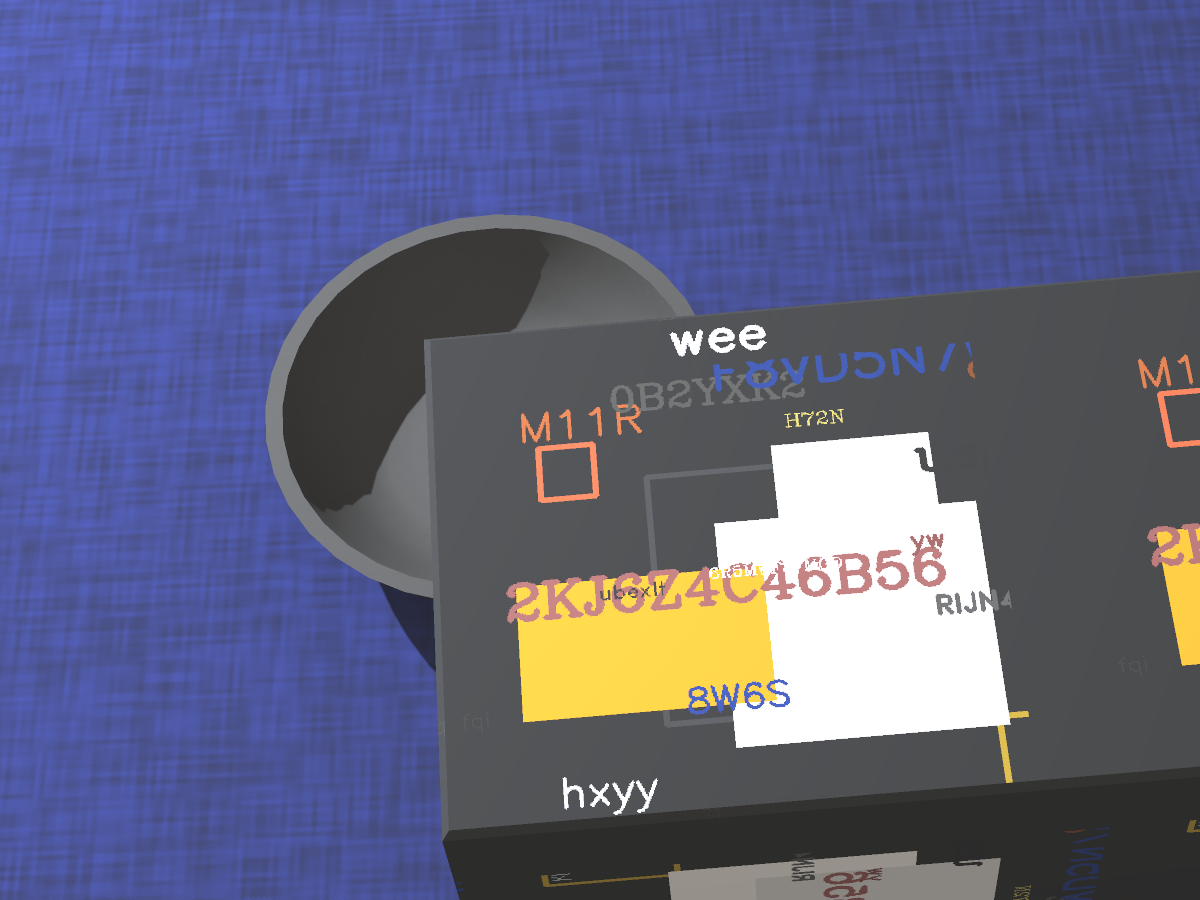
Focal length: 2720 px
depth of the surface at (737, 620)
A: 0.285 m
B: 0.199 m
A
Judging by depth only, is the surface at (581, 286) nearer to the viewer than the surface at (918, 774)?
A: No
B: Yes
A
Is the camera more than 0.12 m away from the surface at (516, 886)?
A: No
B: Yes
B
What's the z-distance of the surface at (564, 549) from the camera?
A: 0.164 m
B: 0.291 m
B
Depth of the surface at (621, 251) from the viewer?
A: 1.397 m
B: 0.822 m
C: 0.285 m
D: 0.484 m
D
